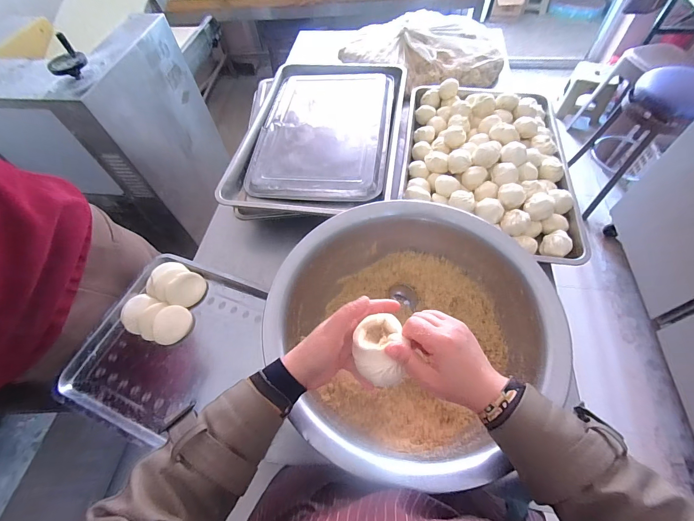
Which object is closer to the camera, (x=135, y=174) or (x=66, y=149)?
(x=135, y=174)

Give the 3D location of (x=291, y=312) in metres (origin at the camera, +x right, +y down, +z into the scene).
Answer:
(-0.093, 0.087, 0.536)

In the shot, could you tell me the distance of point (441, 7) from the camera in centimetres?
160.8

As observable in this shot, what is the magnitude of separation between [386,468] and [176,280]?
1.844 ft

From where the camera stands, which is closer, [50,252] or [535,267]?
[535,267]

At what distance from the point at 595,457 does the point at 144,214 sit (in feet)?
4.93

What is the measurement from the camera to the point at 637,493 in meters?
0.27

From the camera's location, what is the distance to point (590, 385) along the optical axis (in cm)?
138.6

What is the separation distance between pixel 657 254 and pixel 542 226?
103.8 centimetres

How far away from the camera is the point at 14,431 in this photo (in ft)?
3.00

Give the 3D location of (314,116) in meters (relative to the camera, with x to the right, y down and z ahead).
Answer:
(-0.088, -0.393, 0.882)

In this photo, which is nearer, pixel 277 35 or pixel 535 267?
pixel 535 267

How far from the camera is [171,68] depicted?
1225 millimetres

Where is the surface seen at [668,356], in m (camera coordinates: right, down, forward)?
(1.211, 0.360, 1.215)

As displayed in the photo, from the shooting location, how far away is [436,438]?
48.2 cm

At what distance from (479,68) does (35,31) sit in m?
1.67

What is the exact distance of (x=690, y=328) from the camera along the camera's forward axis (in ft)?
3.75

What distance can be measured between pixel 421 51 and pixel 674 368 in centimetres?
146.2

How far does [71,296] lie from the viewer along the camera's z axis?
0.63 meters

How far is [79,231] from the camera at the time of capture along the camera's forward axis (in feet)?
2.14

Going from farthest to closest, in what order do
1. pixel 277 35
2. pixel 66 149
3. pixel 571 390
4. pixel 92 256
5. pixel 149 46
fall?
1. pixel 277 35
2. pixel 66 149
3. pixel 149 46
4. pixel 92 256
5. pixel 571 390

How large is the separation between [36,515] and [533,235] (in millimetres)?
1431

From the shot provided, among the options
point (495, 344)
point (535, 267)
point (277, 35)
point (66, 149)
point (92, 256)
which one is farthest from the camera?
point (277, 35)
